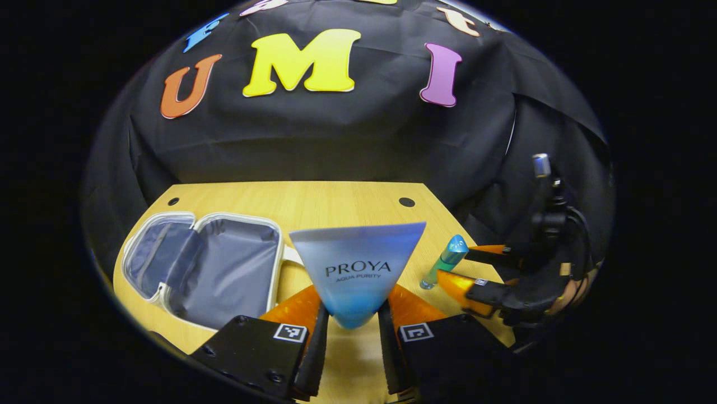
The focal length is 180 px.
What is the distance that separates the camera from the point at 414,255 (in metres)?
0.364

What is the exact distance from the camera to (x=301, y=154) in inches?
20.58

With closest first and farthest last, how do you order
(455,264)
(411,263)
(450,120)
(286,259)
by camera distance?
(455,264) < (286,259) < (411,263) < (450,120)

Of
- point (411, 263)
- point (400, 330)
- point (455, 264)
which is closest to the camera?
point (400, 330)

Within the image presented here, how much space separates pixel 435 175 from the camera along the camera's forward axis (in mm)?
651

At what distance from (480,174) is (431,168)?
0.861 feet

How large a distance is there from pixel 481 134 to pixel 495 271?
1.862 ft

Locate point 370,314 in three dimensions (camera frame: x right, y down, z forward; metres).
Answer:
(0.009, 0.084, 0.097)

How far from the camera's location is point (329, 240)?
0.236 ft

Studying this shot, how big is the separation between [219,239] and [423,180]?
0.698m

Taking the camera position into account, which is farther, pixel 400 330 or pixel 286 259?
pixel 286 259

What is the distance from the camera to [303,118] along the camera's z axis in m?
0.452

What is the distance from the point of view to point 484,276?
1.011 ft

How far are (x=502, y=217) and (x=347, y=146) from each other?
73.2 centimetres

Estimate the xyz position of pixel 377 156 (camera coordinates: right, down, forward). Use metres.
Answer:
(0.066, -0.179, 0.572)

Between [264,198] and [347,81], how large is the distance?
0.468 meters

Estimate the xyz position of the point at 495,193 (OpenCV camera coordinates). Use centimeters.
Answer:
(61.2, -5.1, 61.3)

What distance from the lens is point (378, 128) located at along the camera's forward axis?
0.511 metres

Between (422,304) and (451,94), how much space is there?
671mm

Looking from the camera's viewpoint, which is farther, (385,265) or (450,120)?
(450,120)

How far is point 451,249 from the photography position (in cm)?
21.5

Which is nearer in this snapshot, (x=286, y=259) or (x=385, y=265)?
(x=385, y=265)

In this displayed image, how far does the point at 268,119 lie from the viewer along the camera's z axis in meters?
0.428
